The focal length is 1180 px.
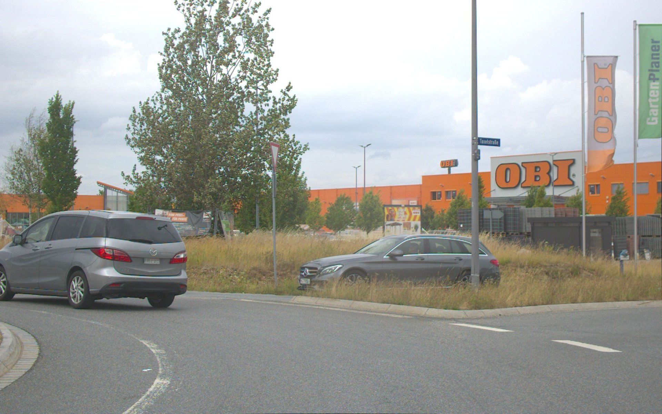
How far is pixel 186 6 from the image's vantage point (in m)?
45.3

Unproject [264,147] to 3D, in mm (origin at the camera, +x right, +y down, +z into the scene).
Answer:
(-2520, -2154, 46401)

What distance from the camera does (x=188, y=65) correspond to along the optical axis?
46.4m

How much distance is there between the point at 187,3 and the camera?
45.3m

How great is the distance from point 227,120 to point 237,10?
4086mm

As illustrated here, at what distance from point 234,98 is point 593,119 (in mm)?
13876

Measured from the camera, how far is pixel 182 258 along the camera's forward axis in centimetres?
1878

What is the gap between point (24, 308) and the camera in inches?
772

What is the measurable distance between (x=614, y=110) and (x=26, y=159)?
2865 centimetres

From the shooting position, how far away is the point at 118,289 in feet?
60.3

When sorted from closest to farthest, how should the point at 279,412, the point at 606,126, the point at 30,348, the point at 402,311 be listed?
the point at 279,412 → the point at 30,348 → the point at 402,311 → the point at 606,126

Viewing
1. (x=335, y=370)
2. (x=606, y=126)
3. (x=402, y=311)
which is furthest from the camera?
(x=606, y=126)

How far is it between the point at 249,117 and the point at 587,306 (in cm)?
2588

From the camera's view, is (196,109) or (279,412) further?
(196,109)

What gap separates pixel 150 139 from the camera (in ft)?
148

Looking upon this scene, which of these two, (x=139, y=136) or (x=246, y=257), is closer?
(x=246, y=257)

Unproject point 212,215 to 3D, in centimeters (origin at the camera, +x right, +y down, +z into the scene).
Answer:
(-443, 46, 4492)

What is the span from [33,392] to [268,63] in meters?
35.8

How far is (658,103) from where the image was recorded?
45568 millimetres

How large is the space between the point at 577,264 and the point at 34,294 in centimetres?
2152

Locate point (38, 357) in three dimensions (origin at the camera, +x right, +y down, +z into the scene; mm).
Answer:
(-3029, 1598, 12321)

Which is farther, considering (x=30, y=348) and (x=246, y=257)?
(x=246, y=257)

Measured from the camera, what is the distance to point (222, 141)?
4368cm
